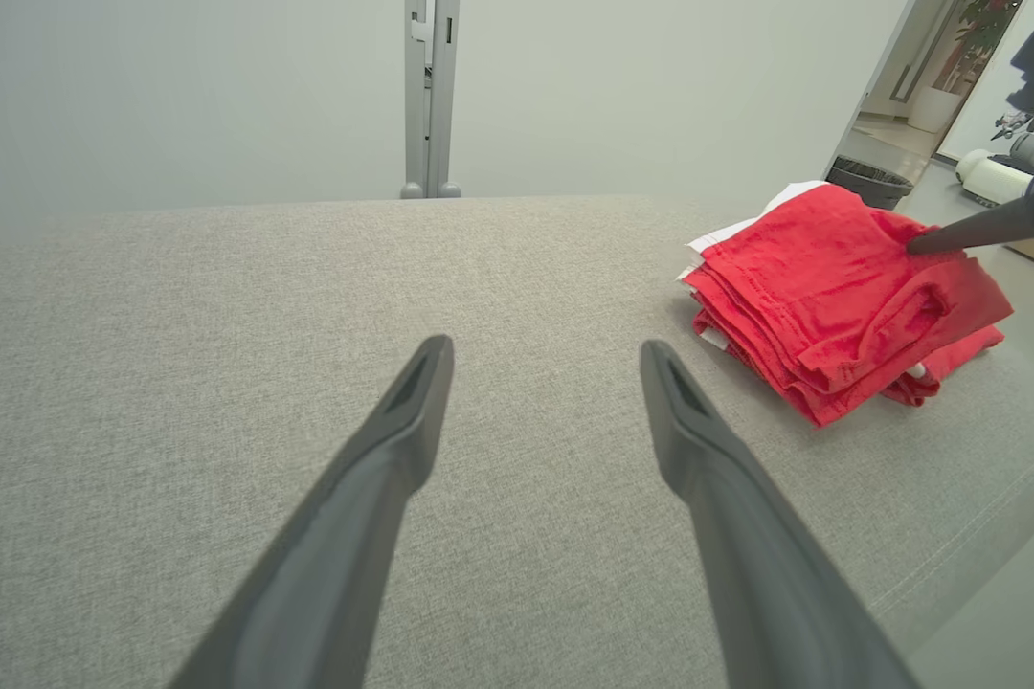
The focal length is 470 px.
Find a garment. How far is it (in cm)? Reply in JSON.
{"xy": [836, 309], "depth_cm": 30.0}
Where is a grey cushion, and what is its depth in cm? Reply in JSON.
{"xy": [168, 350], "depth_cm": 25.3}
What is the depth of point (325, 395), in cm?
24.9
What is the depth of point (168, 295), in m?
0.290
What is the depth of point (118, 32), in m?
0.555
